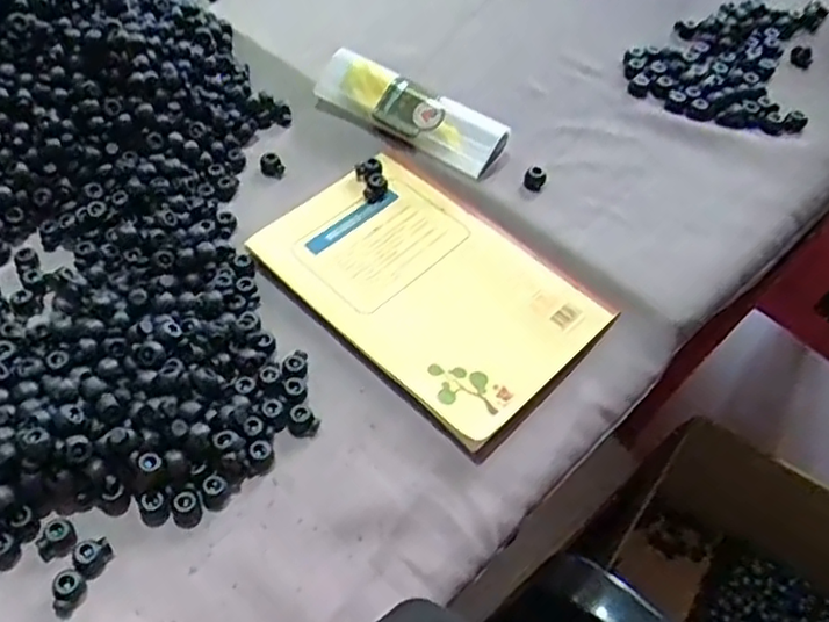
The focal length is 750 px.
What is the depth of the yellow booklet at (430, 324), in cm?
48.8
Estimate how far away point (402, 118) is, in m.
0.545
